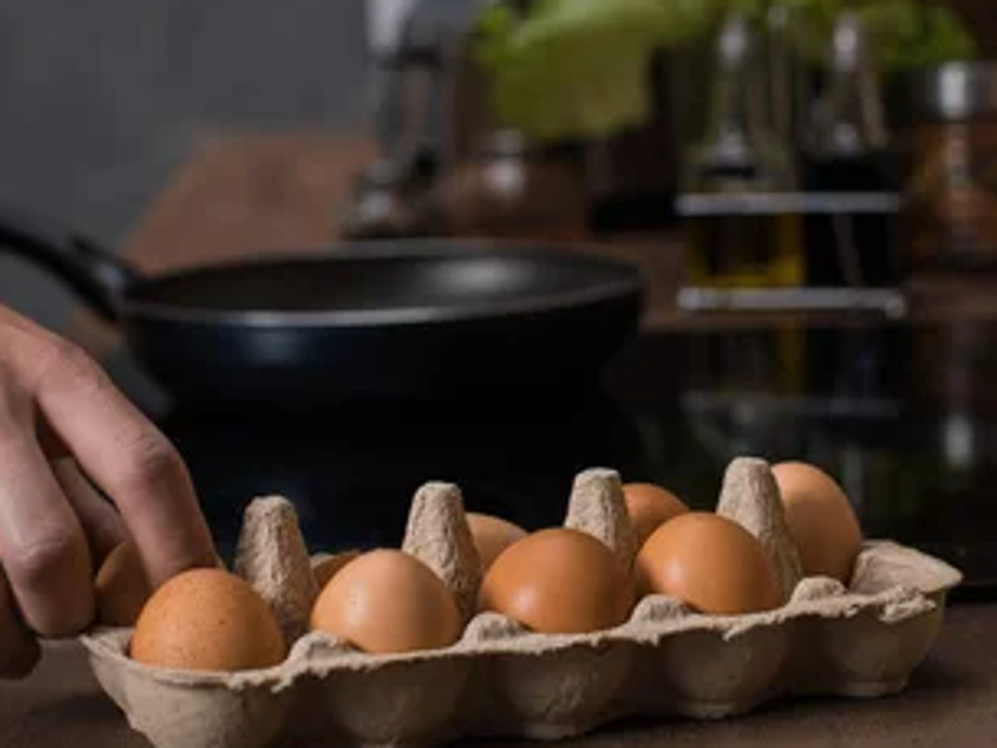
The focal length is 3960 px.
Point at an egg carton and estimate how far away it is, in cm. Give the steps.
Location: (514, 654)
Endpoints: (102, 687), (959, 576)
Size in pixels = √((959 - 102)² + (687 - 576)²) = 864 px
Actual size ≈ 27.9 cm
Distance = focal length × actual size / size in pixels = 3960 × 27.9 / 864 = 127.9 cm
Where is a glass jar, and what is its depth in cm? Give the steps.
Location: (992, 164)
Endpoints: (992, 63), (992, 266)
Size in pixels = 266 - 63 = 203 px
Actual size ≈ 10.6 cm
Distance = focal length × actual size / size in pixels = 3960 × 10.6 / 203 = 206.8 cm
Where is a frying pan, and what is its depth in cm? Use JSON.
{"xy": [331, 315], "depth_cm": 168.2}
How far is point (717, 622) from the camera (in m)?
1.280
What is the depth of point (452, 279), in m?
1.831
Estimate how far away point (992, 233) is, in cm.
207.4
